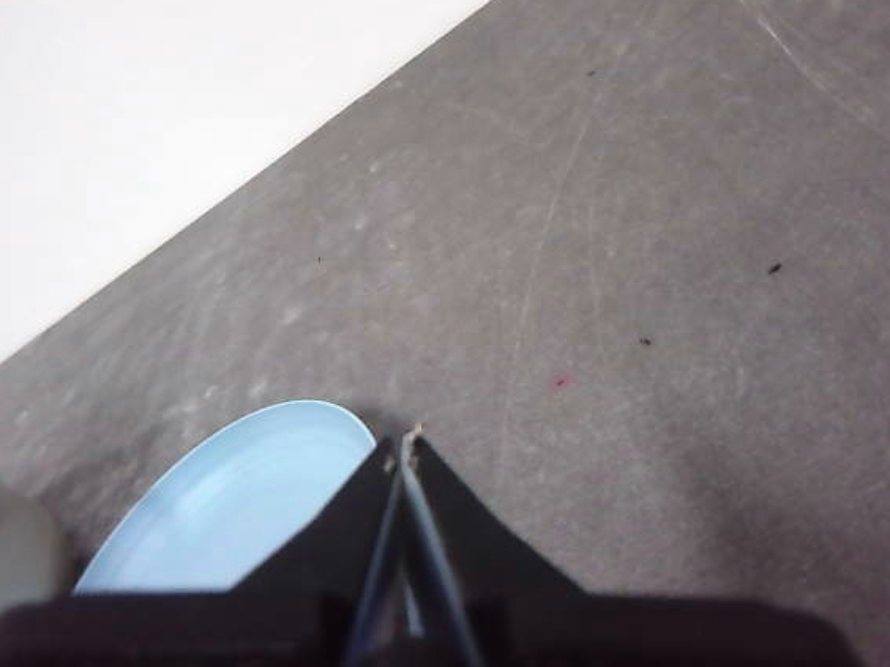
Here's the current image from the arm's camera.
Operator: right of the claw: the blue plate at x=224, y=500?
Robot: no
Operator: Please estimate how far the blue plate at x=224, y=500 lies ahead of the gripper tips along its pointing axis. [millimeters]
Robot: 194
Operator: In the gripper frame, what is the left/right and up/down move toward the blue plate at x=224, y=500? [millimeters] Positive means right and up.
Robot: -91, -149
